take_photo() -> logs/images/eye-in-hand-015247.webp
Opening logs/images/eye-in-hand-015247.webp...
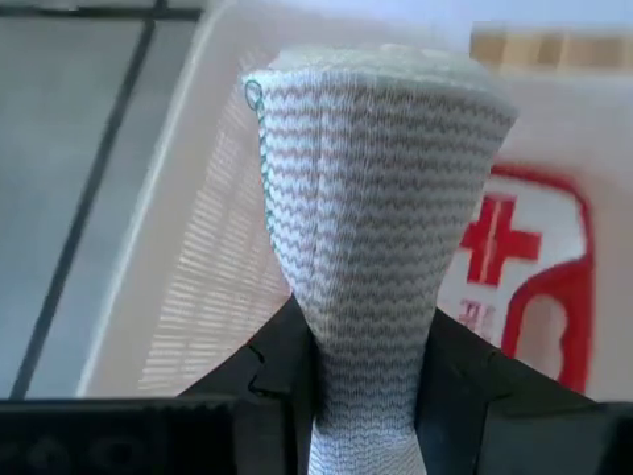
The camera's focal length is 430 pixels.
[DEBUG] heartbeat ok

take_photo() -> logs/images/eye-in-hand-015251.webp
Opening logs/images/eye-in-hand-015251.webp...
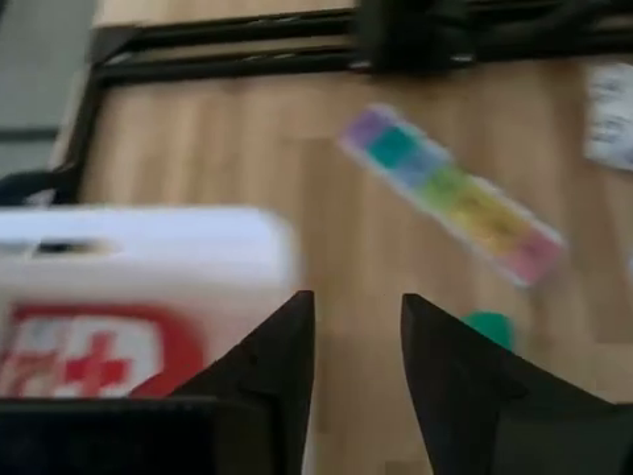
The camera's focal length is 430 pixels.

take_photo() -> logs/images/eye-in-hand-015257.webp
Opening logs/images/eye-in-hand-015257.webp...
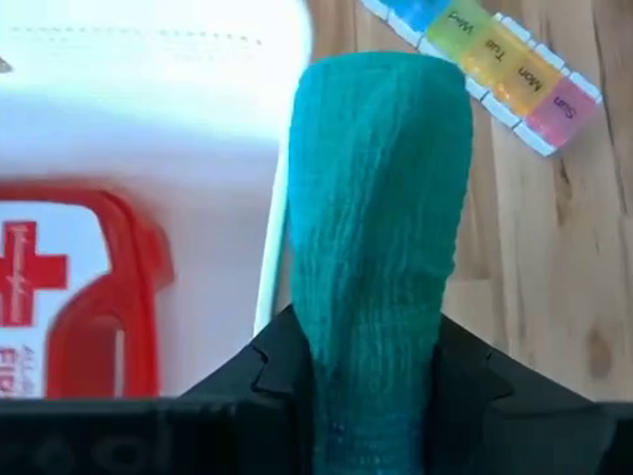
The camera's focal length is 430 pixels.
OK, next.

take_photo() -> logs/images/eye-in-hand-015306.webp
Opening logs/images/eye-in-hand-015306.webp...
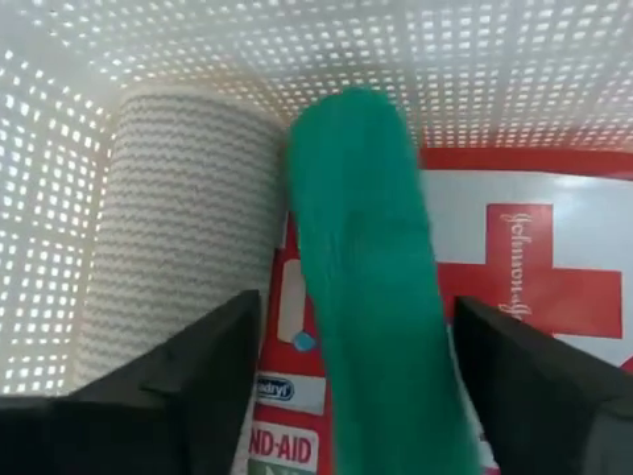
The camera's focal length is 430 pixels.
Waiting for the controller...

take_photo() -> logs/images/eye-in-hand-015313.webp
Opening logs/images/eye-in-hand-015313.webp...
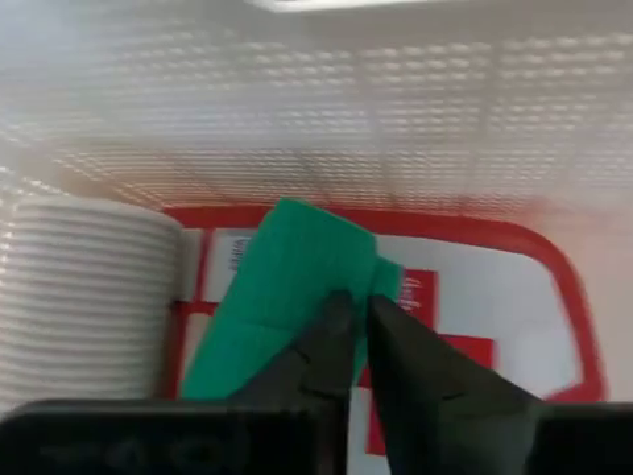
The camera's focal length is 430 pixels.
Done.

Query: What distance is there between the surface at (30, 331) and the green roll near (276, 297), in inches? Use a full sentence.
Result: From the surface at (30, 331) to the green roll near (276, 297) it is 2.8 in.
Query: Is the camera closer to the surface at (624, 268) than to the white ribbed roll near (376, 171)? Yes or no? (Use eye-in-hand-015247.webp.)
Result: no
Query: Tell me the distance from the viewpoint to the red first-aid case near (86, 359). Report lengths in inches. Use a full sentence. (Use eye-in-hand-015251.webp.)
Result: From the lens, the red first-aid case near (86, 359) is about 12.1 in away.
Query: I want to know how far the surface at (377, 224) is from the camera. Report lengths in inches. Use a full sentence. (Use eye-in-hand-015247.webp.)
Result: From where the picture was taken, the surface at (377, 224) is about 2.8 in away.
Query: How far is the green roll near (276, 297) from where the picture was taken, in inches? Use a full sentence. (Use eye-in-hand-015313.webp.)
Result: The estimated depth of the green roll near (276, 297) from the camera is 3.8 in.
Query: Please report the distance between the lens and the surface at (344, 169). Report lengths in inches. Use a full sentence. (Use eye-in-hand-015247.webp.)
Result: The distance from the camera to the surface at (344, 169) is 2.7 in.
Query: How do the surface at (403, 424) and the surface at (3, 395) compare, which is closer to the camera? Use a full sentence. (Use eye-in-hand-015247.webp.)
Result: Between the surface at (403, 424) and the surface at (3, 395), the one that comes first in depth is the surface at (403, 424).
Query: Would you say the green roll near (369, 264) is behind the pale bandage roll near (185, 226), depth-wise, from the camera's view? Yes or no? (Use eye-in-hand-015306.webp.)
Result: no
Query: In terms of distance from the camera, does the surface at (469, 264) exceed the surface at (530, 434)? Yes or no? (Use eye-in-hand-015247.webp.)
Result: yes
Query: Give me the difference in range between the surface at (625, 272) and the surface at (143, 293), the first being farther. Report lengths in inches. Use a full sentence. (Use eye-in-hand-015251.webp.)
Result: Relative to the camera, the surface at (625, 272) is deeper than the surface at (143, 293) by 2.1 in.
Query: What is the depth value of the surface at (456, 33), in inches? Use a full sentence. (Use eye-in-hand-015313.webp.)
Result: From where the picture was taken, the surface at (456, 33) is about 3.0 in away.
